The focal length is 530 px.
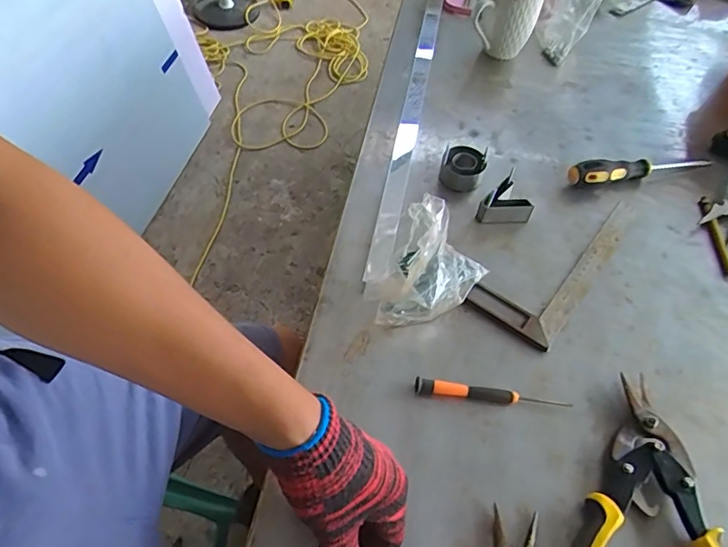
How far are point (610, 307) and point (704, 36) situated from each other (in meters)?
0.667

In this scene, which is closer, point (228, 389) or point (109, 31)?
point (228, 389)

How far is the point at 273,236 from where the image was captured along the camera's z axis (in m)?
1.561

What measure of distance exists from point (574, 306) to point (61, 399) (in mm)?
497

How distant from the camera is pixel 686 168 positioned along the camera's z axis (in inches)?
27.59

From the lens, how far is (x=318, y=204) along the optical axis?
1622 millimetres

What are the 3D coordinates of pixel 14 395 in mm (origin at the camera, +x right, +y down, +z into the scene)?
(-282, 98, 423)

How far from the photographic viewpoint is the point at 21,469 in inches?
15.22

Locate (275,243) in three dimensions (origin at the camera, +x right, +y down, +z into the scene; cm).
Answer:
(-26.1, -8.8, 154.8)

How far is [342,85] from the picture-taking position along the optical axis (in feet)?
6.522

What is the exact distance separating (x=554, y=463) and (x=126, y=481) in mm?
379

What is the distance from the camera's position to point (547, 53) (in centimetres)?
83.0

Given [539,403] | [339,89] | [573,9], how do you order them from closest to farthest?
1. [539,403]
2. [573,9]
3. [339,89]

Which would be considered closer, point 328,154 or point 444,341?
point 444,341

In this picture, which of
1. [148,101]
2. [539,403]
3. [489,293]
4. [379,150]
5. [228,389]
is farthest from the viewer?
[148,101]

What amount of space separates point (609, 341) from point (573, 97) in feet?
1.372

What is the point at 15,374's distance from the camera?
0.435 m

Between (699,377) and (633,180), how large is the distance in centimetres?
27.7

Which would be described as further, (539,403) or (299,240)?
(299,240)

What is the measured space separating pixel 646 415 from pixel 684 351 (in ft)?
0.335

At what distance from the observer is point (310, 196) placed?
1.653 metres

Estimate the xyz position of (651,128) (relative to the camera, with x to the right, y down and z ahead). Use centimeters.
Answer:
(41.2, -20.7, 75.2)

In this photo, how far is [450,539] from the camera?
0.429 metres
